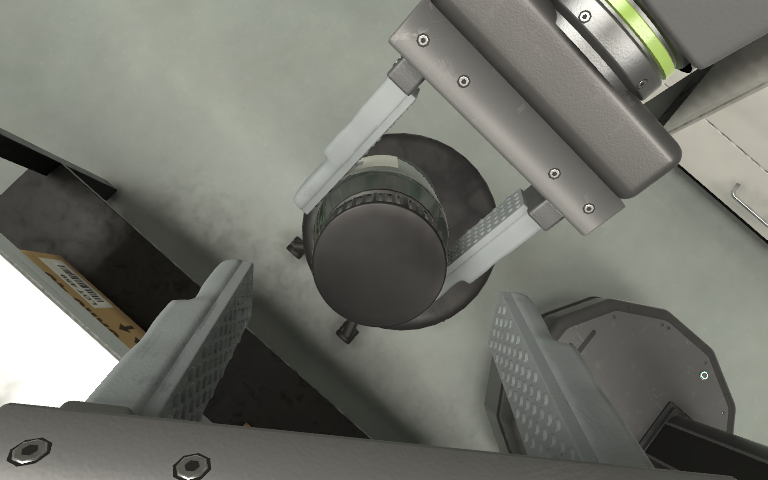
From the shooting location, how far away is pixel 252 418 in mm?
1023

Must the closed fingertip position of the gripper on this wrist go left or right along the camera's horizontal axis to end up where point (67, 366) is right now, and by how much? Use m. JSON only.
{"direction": "left", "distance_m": 0.264}

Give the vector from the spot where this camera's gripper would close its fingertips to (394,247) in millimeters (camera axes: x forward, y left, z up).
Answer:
(32, -7, 18)

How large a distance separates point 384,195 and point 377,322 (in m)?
0.05

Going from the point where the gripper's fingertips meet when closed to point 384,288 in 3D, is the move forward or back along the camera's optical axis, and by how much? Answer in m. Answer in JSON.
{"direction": "forward", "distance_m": 0.037}

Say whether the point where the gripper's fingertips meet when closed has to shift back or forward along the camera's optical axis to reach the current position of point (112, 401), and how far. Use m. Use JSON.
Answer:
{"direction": "back", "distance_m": 0.071}

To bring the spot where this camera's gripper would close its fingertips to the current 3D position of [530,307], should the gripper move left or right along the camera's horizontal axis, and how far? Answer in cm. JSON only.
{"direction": "right", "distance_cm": 4.8}

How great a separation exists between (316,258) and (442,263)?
50 mm

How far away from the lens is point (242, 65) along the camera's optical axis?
4.547 feet

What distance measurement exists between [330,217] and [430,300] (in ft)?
0.17

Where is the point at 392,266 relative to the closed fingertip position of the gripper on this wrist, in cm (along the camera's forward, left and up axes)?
(3.4, -0.6, 1.0)

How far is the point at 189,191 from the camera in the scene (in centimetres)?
133.4

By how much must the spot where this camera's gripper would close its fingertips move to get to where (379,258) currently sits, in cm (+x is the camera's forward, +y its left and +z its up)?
(3.3, -0.1, 1.3)

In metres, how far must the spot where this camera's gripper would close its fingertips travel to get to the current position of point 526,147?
0.09

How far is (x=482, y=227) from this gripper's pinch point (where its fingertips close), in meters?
0.09

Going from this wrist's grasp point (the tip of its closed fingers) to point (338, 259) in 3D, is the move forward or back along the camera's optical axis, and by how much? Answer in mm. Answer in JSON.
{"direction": "forward", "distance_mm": 34}

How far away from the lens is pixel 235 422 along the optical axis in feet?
3.34

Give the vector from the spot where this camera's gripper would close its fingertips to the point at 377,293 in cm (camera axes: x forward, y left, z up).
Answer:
(3.8, 0.0, -0.1)

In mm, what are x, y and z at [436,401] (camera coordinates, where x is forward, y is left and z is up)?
(1320, -140, -431)

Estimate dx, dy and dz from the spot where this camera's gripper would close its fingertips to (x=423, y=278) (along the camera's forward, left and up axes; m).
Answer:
(0.036, -0.019, 0.005)
